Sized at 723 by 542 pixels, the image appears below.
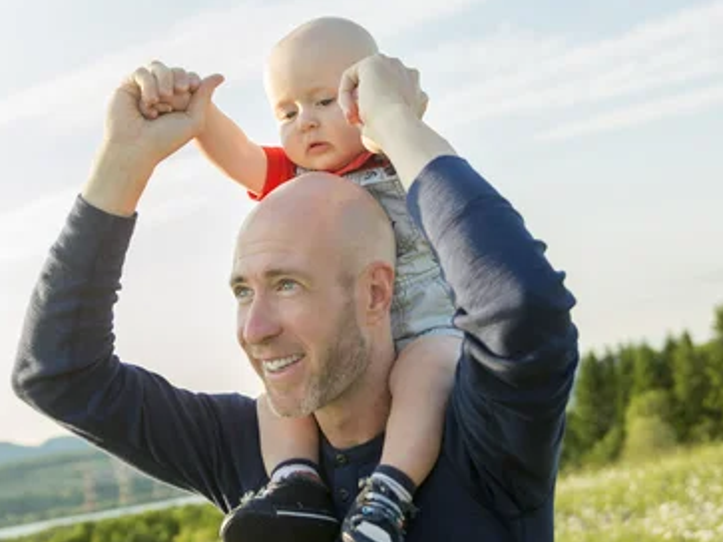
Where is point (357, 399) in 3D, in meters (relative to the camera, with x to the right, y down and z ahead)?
(-0.01, 0.29, 2.73)

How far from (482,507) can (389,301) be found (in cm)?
48

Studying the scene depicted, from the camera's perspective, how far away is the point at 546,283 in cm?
218

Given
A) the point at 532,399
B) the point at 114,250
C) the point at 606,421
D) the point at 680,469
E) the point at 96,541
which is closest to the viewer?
the point at 532,399

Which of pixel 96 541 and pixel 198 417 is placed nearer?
pixel 198 417

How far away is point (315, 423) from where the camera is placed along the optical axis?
2878mm

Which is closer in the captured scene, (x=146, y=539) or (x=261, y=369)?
(x=261, y=369)

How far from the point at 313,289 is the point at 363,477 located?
0.48 meters

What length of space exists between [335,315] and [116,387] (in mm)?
648

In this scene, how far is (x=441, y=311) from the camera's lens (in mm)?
2968

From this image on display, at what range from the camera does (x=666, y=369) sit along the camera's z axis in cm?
6057

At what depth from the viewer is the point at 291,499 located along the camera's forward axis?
103 inches

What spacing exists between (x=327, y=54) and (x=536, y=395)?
140 cm

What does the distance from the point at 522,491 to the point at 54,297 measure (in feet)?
3.62

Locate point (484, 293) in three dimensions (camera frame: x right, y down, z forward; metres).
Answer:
(0.22, 0.04, 2.21)

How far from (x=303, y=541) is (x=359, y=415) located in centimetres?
32

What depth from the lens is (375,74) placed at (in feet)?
8.47

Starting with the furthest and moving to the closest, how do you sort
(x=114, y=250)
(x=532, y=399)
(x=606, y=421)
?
(x=606, y=421) > (x=114, y=250) > (x=532, y=399)

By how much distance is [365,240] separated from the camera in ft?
8.68

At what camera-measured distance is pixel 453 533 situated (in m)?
2.55

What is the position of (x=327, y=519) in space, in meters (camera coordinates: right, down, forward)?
(-0.07, 0.54, 2.63)

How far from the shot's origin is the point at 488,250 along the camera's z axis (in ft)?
7.30

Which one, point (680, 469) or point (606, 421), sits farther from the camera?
point (606, 421)
